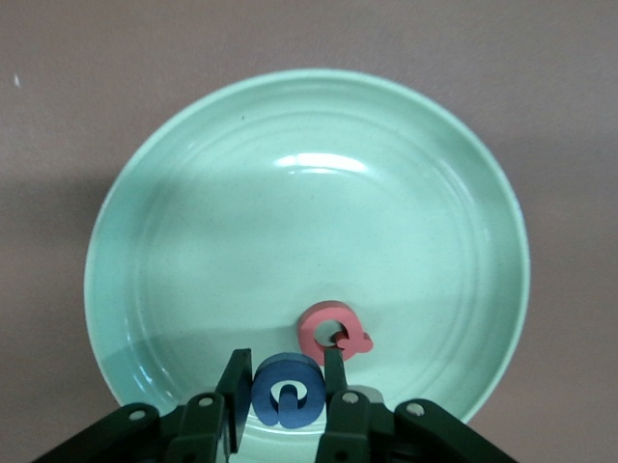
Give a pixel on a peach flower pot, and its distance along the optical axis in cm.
No peach flower pot in view
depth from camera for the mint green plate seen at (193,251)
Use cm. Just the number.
17.5
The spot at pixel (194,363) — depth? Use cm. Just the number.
18.5
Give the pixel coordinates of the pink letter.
(332,330)
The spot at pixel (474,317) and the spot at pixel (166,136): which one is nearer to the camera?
spot at pixel (166,136)
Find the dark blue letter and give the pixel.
(287,390)
